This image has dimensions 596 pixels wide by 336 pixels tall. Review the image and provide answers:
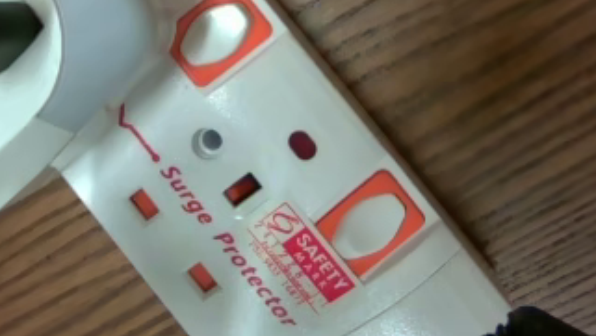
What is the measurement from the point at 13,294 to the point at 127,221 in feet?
0.22

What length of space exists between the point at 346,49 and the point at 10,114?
0.08m

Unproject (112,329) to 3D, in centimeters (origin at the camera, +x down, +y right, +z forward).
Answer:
(4.9, -5.7, 18.1)

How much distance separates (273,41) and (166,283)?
63 mm

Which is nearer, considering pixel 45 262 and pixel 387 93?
pixel 387 93

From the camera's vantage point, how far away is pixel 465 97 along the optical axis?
15.2cm

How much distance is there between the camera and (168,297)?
5.78 inches

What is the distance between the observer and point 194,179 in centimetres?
13.8

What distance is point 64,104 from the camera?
105mm

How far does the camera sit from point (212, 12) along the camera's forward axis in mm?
130

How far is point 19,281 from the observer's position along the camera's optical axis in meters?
0.18

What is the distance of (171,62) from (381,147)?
0.165 feet

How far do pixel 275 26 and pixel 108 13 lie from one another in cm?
4.2

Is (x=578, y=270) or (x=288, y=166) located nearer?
(x=288, y=166)

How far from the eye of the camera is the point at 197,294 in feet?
0.48

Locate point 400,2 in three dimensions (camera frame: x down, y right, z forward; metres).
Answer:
(-0.040, 0.024, 0.148)

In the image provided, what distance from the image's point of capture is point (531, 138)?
0.15 m

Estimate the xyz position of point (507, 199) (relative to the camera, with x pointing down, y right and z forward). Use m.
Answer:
(0.007, 0.051, 0.157)

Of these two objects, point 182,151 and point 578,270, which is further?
point 578,270

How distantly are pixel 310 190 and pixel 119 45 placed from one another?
54 mm

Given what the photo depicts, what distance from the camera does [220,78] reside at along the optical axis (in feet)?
0.43
